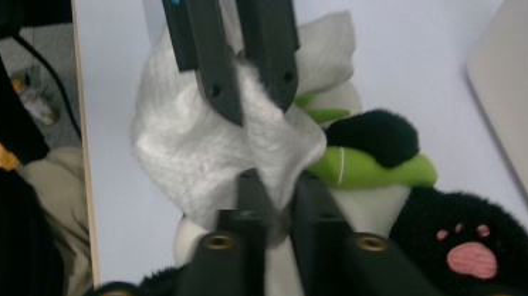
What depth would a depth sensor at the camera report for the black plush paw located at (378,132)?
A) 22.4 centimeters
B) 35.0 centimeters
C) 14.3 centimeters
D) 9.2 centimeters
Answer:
C)
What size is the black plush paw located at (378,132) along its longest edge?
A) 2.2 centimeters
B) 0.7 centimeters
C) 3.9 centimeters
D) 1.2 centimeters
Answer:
C)
